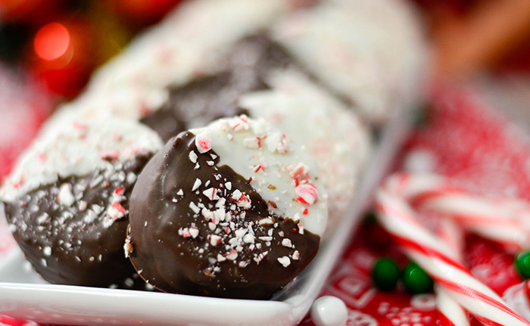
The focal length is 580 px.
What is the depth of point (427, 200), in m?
0.204
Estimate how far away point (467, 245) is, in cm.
19.4
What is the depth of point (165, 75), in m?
0.218
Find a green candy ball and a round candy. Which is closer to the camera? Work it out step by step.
Green candy ball: pixel (385, 274), depth ≈ 17.1 cm
Round candy: pixel (226, 212), depth ≈ 14.3 cm
Depths: 14.3 < 17.1
Closer: round candy
